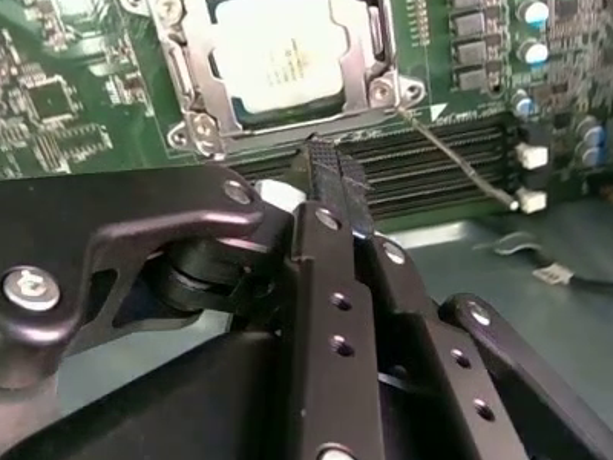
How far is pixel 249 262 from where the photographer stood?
110 millimetres

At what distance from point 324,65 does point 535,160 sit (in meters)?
0.088

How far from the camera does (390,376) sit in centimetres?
9.6

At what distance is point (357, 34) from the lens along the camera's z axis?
0.216 metres

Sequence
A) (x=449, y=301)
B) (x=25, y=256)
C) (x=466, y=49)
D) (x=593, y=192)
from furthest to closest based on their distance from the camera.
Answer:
(x=593, y=192), (x=466, y=49), (x=449, y=301), (x=25, y=256)

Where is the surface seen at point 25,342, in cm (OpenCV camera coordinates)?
(-3.0, 1.2, 6.4)

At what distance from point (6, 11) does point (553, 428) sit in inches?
8.58

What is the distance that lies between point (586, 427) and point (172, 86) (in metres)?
0.185

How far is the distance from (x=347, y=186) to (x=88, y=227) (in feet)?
0.248

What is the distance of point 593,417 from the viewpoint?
0.105 metres

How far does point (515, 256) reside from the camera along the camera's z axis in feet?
0.816

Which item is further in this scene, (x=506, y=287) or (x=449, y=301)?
(x=506, y=287)

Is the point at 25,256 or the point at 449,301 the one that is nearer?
the point at 25,256

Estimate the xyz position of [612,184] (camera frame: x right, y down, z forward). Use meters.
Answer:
(0.128, -0.019, 0.260)

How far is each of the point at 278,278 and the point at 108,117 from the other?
0.517ft

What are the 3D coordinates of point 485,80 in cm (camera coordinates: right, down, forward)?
(6.6, -5.6, 22.9)

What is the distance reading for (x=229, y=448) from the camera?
6.8cm

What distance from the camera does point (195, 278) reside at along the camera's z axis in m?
0.109

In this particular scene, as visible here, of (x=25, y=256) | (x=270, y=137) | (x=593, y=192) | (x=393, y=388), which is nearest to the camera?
(x=25, y=256)

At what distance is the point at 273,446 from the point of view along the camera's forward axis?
0.217 feet

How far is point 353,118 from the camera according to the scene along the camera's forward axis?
0.788 feet

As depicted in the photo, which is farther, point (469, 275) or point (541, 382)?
point (469, 275)

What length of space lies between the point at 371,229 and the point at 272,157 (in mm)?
123
